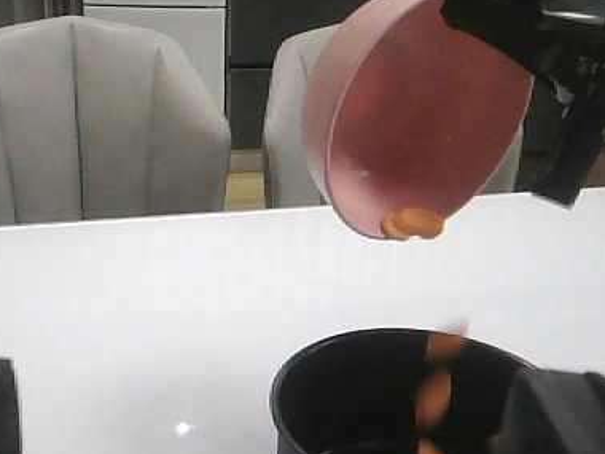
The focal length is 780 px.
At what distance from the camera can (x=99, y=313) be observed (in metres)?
0.691

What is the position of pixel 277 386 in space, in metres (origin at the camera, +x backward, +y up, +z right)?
(-0.436, -0.089, -0.014)

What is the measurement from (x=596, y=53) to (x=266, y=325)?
0.414 metres

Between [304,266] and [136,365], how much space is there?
24.8 cm

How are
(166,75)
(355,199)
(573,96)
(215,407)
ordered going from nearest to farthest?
(573,96)
(355,199)
(215,407)
(166,75)

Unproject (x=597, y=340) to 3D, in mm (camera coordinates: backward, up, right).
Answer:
(-698, -99, 256)

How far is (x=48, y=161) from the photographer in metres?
1.319

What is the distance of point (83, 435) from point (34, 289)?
0.242 m

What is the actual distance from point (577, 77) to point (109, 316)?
1.551 feet

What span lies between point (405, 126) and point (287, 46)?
40.25 inches

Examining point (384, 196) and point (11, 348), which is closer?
point (384, 196)

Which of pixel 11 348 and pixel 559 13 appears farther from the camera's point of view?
pixel 11 348

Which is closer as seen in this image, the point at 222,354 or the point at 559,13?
the point at 559,13

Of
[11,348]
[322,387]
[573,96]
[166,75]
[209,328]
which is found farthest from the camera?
[166,75]

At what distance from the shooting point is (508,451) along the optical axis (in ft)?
0.345

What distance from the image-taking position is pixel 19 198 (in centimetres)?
129.8

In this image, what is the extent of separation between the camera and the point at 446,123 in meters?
0.426

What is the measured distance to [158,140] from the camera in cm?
133.7

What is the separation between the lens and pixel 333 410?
0.508 metres

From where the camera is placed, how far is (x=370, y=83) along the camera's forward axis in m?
0.410

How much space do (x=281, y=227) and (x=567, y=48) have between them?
1.924 feet

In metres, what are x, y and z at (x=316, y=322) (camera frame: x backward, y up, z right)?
(-0.698, -0.086, 0.012)

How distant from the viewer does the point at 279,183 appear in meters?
1.325
